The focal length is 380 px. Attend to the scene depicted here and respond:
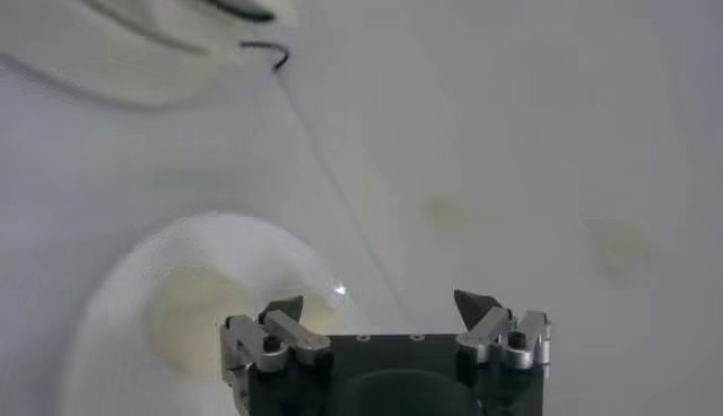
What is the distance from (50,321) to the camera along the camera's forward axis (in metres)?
0.24

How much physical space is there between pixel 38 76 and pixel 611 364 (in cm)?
69.1

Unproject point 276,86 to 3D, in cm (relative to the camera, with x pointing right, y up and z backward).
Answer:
(-15.1, 21.3, -63.2)

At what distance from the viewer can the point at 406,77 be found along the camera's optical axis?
1.880 feet

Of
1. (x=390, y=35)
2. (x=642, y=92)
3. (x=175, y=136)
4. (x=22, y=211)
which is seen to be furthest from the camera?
(x=390, y=35)

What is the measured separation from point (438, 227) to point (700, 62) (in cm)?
36.3

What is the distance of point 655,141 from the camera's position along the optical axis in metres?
0.45

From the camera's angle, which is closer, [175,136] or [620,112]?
[175,136]

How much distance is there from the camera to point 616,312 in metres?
0.48

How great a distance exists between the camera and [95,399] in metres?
0.23

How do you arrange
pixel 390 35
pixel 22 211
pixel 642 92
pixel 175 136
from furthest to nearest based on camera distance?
1. pixel 390 35
2. pixel 642 92
3. pixel 175 136
4. pixel 22 211

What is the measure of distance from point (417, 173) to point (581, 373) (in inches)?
14.02

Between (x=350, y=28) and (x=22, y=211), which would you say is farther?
(x=350, y=28)

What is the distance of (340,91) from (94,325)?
489 mm

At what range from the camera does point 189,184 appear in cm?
38.6

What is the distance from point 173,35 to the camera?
31.5cm

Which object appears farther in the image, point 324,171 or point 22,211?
point 324,171

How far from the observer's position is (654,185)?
44.9 centimetres

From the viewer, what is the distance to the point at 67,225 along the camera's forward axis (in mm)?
273

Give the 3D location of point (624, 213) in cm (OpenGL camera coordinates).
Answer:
(32.4, -0.1, -46.5)

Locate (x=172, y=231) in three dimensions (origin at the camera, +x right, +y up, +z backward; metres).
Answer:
(-0.164, -0.016, -0.316)

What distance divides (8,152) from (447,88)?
48.9cm

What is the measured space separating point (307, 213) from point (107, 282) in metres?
0.30
